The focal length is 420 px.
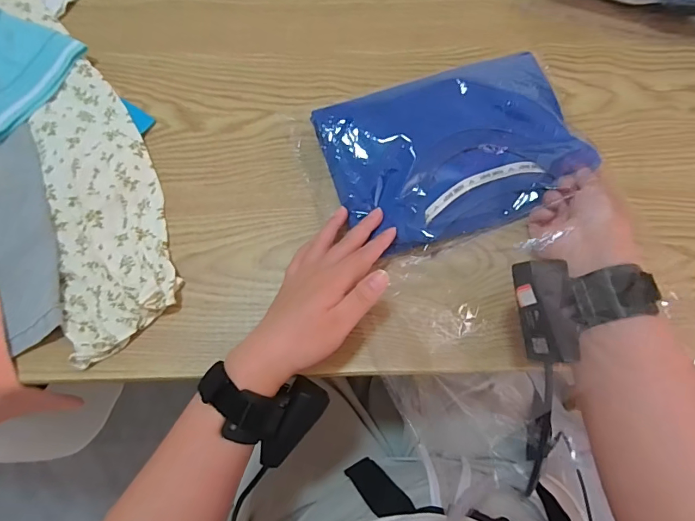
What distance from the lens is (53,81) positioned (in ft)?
1.482

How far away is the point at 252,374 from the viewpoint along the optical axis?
0.302 meters

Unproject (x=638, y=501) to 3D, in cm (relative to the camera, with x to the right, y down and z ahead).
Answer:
(17.8, 14.8, 26.0)

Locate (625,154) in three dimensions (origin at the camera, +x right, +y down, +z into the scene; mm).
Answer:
(283, -108, 431)

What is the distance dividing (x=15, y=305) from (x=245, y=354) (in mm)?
231

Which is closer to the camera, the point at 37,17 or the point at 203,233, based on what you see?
the point at 203,233

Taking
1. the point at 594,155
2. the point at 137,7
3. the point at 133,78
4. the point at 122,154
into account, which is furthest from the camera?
the point at 137,7

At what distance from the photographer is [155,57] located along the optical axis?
48.5 centimetres

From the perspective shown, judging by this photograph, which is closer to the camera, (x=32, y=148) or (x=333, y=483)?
(x=32, y=148)

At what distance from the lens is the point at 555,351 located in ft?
0.916

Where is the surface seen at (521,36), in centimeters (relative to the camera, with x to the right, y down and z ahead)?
(19.7, -25.4, 47.9)

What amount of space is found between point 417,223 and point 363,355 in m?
0.125

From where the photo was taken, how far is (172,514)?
27.7cm

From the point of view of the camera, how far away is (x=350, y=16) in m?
0.500

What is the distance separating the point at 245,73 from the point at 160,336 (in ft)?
0.989

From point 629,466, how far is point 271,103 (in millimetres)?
444

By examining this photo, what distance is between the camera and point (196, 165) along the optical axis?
43.3 centimetres

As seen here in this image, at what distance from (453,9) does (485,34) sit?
5.2 centimetres

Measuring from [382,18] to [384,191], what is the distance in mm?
251

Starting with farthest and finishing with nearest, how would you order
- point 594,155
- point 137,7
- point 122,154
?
point 137,7, point 122,154, point 594,155

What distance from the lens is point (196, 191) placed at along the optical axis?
0.421m

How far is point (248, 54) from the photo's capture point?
1.609ft
